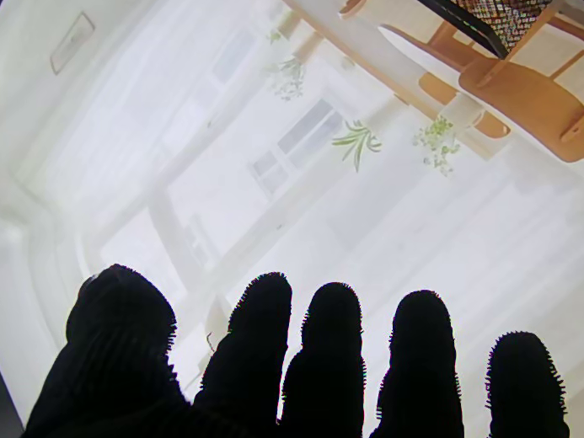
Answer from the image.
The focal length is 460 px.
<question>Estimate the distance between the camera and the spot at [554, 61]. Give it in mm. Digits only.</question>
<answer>494</answer>
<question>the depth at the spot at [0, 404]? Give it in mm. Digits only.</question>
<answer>2700</answer>
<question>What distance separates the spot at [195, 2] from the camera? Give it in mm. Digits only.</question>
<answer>853</answer>
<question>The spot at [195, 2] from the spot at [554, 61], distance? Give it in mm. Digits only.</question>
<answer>615</answer>
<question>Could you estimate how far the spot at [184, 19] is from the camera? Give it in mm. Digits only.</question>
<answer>861</answer>
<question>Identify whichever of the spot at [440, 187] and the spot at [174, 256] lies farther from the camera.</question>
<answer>spot at [174, 256]</answer>
